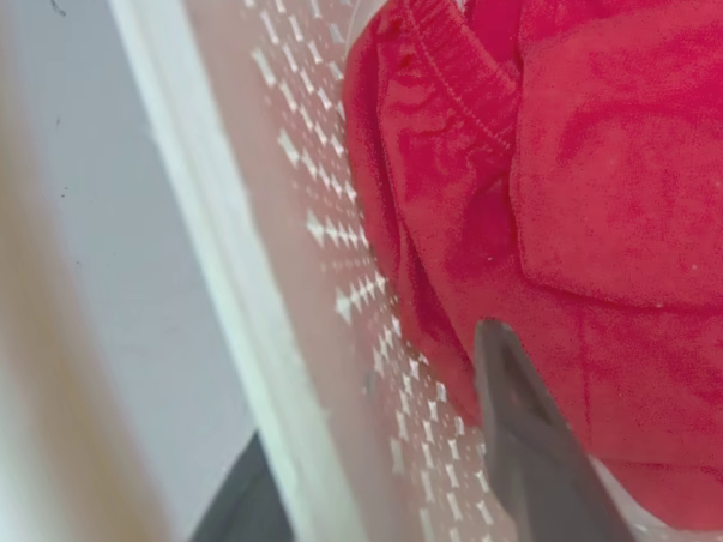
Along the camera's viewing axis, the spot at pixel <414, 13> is 23 centimeters out.
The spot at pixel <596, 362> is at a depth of 22 centimeters.
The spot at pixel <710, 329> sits 20 centimeters from the camera.
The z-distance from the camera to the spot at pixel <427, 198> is 24 centimeters.
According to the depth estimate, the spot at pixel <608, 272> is 20 centimeters from the camera.
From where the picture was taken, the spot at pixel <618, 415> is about 22 centimeters away.
